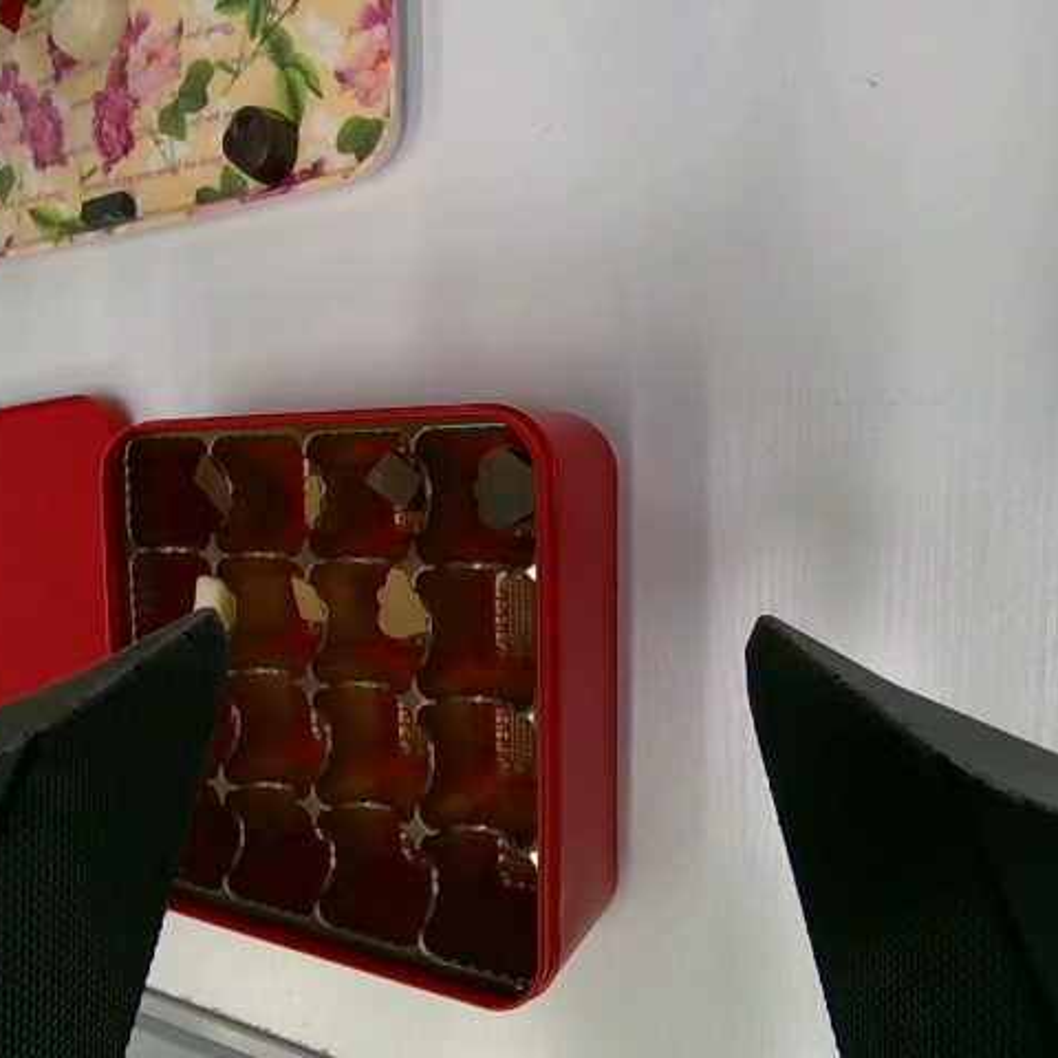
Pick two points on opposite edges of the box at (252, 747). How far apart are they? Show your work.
Real size ≈ 18.5 cm
Edges: (250, 936), (258, 416)
Size in the image = √((258 - 250)² + (936 - 416)²) = 520 px
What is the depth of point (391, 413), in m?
0.265
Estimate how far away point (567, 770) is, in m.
0.256
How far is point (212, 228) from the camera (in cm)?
36.4
